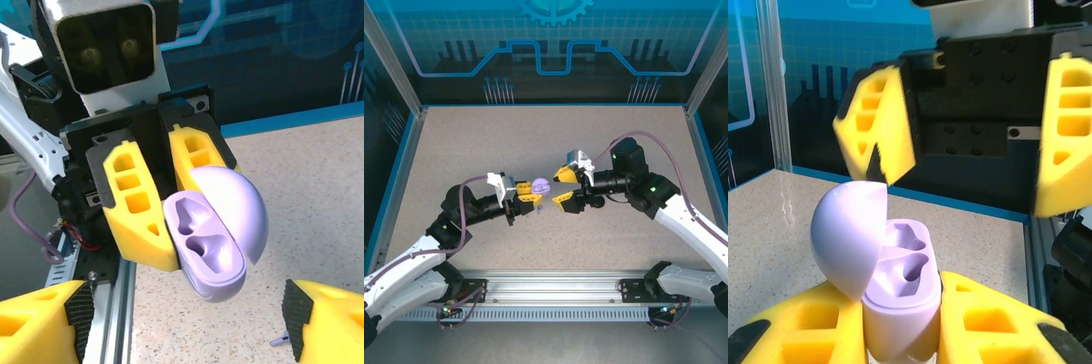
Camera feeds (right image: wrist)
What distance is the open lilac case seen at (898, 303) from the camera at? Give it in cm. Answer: The camera is 6.7 cm from the open lilac case seen at (898, 303).
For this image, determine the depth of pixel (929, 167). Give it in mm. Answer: Roughly 787 mm from the viewpoint.
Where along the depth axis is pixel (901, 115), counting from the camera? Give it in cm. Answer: 14.7 cm or so.
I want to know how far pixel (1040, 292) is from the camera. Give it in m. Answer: The depth is 0.496 m.
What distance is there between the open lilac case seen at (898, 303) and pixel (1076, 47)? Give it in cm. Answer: ~11.9 cm
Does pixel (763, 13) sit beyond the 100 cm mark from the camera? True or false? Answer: false
